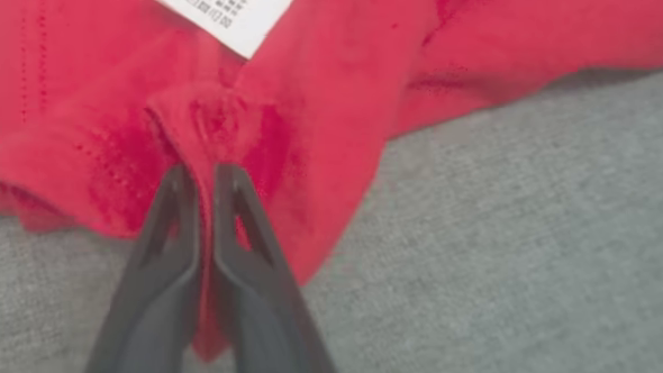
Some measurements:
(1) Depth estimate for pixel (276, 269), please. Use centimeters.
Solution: 8.0 cm
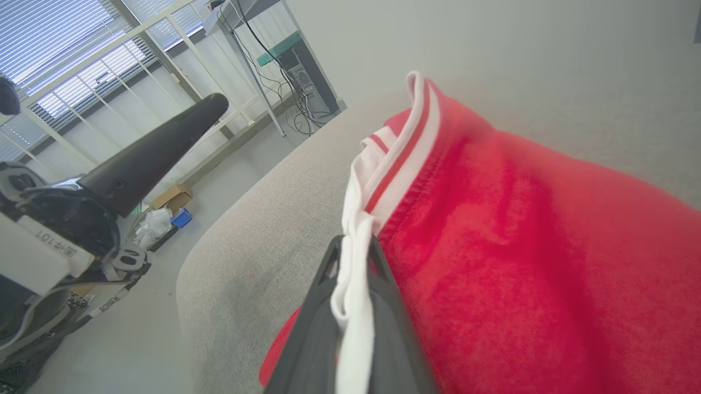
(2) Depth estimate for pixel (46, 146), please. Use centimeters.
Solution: 158.1 cm
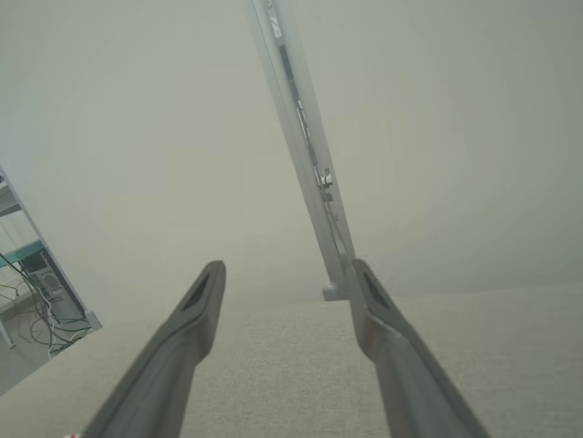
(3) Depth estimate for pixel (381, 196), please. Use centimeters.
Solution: 59.8 cm
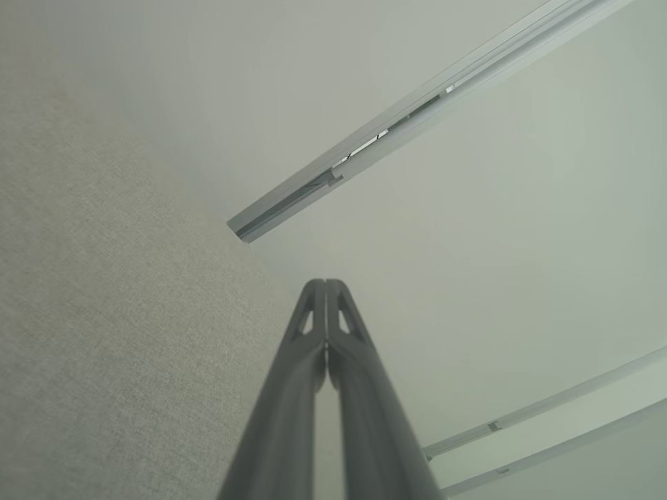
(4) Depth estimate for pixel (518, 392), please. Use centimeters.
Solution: 103.1 cm
